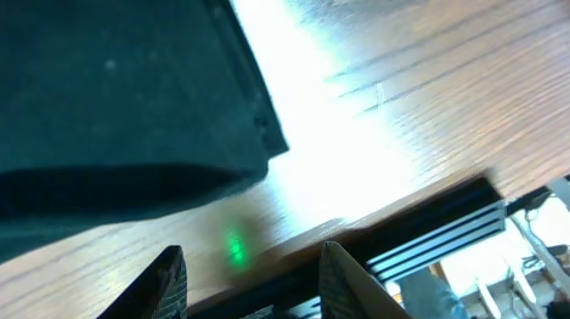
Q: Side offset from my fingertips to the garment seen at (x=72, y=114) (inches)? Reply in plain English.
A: The off-center distance of the garment seen at (x=72, y=114) from the gripper centerline is 2.9 inches left.
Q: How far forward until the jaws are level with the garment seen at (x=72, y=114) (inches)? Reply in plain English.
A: The remaining forward travel before the fingers are even with the garment seen at (x=72, y=114) is 3.1 inches.
